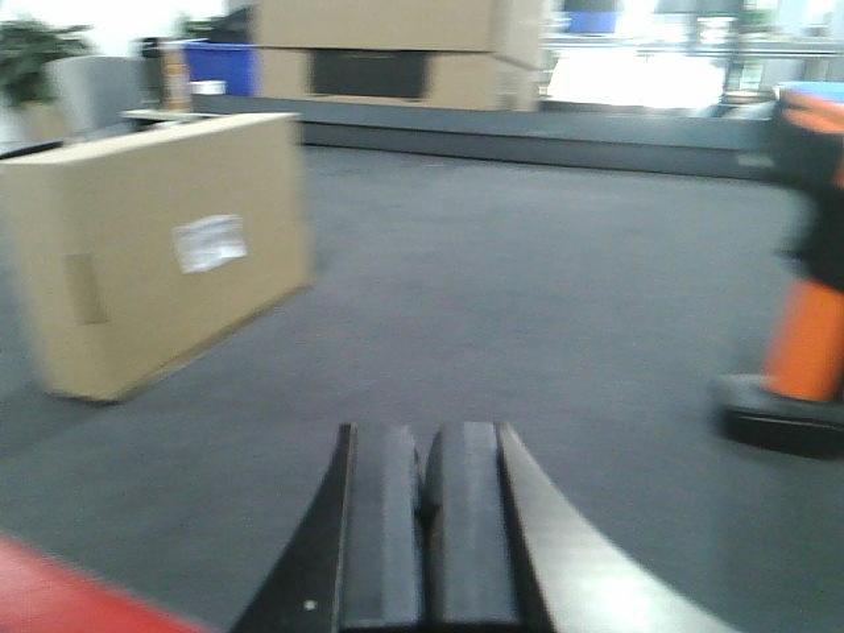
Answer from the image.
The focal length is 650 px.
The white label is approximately 4.3 centimetres in width.
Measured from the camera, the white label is 52.1 centimetres away.
